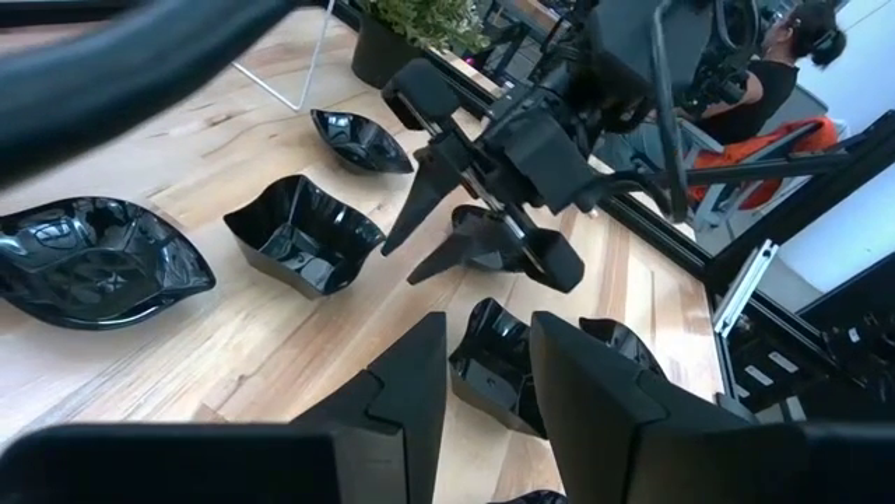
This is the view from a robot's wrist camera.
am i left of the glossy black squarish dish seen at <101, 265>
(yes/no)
No
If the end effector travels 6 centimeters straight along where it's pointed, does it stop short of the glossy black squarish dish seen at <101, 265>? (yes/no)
Yes
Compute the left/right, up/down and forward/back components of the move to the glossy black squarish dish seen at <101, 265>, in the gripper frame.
20.7 centimeters to the left, 3.5 centimeters down, 13.8 centimeters forward
